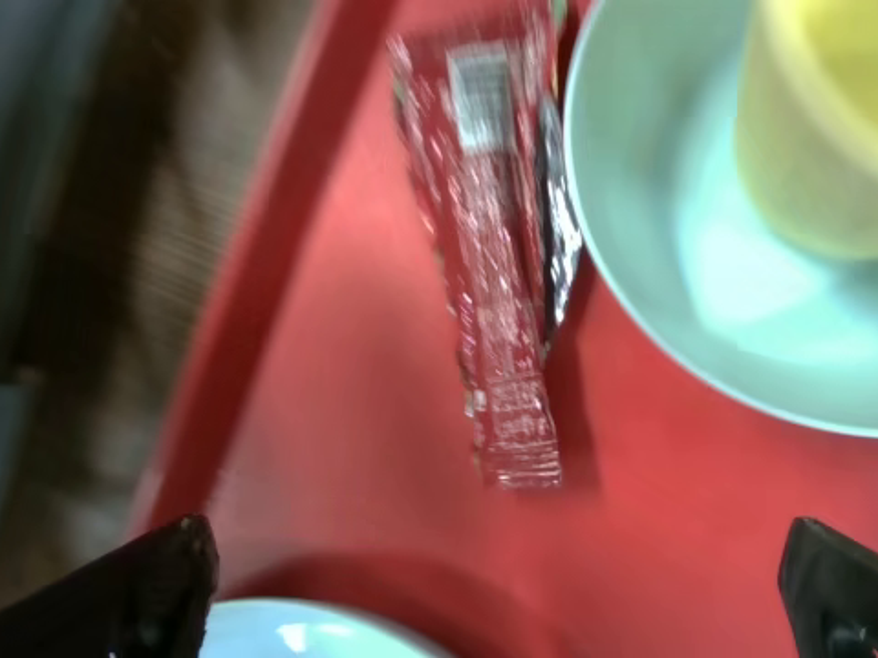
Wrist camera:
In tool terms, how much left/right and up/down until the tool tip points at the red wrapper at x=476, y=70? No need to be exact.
1 cm left / 7 cm up.
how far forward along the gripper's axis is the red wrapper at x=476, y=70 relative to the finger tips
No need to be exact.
11 cm.
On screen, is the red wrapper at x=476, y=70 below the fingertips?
No.
